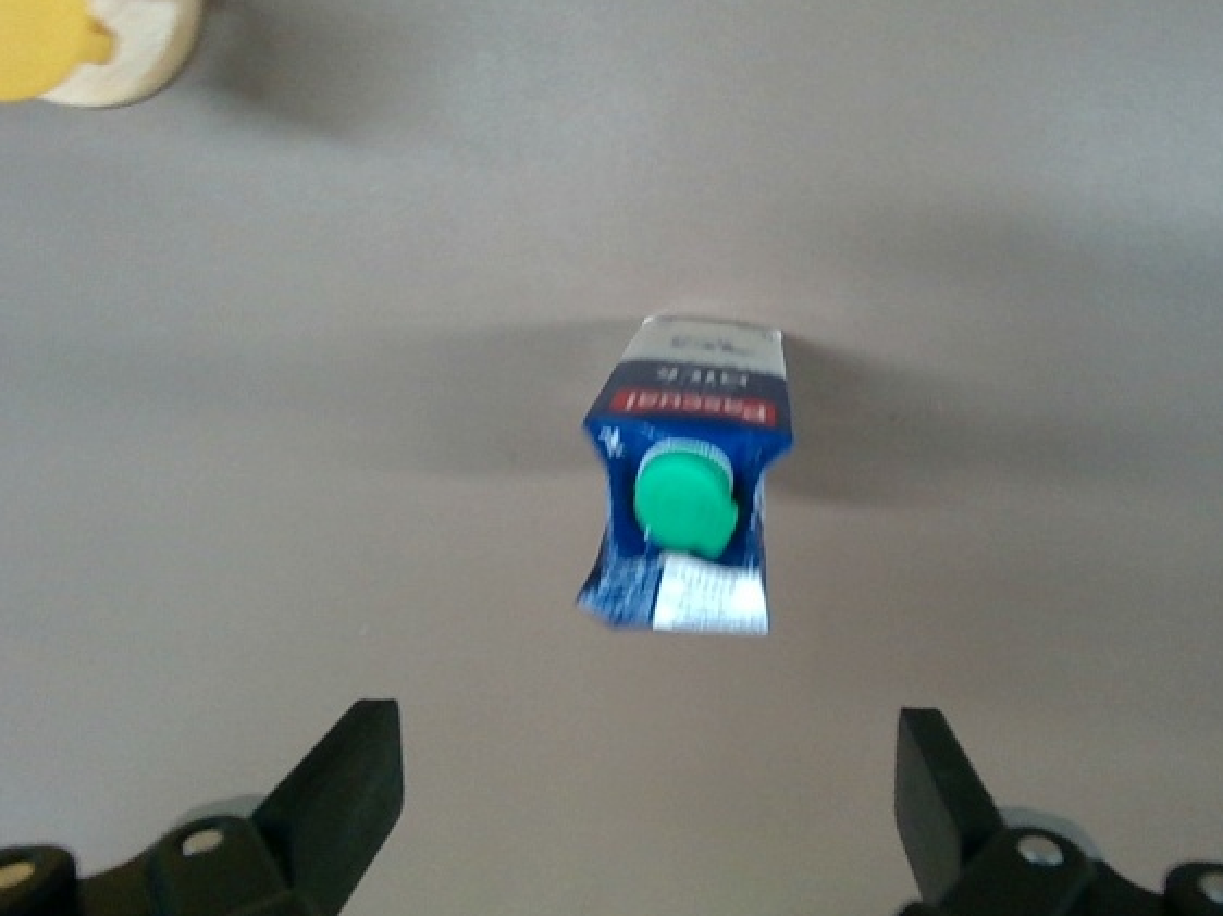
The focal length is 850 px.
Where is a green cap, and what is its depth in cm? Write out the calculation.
Location: (684, 503)
Endpoints: (686, 444), (686, 551)
Span in pixels = 551 − 444 = 107 px
Real span ≈ 3.5 cm
Distance from the camera = focal length × real span ÷ span in pixels = 850 × 3.5 ÷ 107 = 27.8 cm
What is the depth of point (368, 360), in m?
0.472
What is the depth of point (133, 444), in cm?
49.4
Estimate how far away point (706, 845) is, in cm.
56.5
